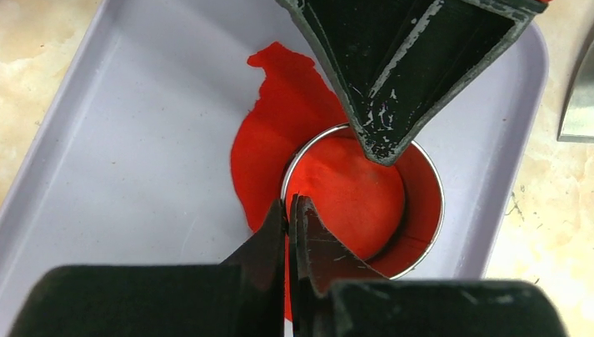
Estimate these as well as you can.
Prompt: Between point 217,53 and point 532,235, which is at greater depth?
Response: point 532,235

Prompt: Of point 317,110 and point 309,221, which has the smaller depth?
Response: point 309,221

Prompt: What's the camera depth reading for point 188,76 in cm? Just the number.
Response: 17.7

